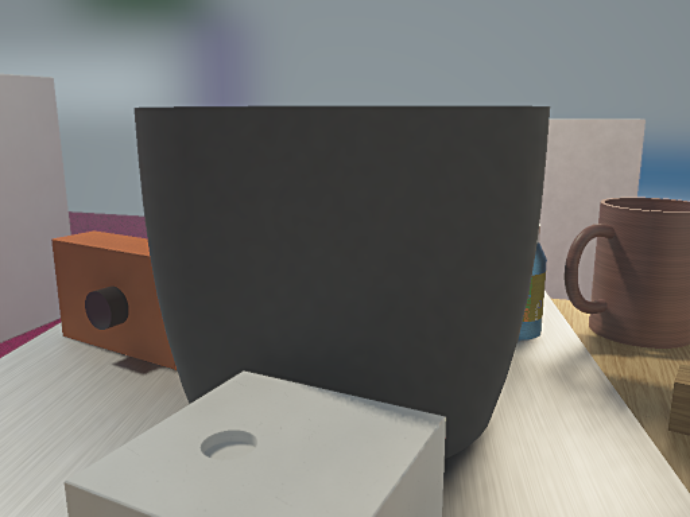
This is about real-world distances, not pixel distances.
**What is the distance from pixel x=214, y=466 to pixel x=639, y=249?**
0.371 metres

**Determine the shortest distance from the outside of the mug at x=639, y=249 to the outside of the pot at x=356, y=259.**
0.085 metres

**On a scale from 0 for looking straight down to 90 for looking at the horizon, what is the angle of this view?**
76°

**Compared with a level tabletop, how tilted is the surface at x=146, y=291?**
90°

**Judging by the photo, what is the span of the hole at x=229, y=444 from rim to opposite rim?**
0.019 metres

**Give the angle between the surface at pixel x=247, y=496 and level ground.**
0°

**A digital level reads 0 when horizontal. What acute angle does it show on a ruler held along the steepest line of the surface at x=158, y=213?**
88°

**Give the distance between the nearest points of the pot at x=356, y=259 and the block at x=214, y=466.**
0.014 metres

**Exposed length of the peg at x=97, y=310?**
0.015 metres

